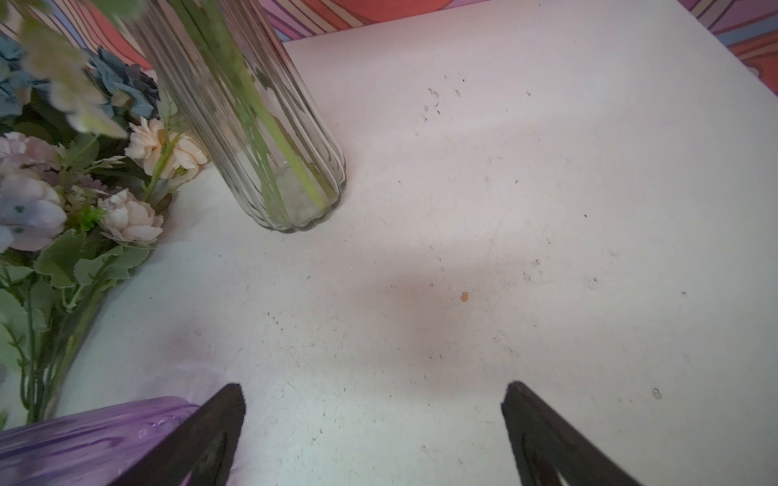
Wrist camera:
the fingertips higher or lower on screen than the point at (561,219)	lower
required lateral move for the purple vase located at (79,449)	left
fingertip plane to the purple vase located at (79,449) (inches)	0.4
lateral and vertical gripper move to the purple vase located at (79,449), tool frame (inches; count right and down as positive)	-5.2, 1.9
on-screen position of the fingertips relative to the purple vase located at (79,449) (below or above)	above
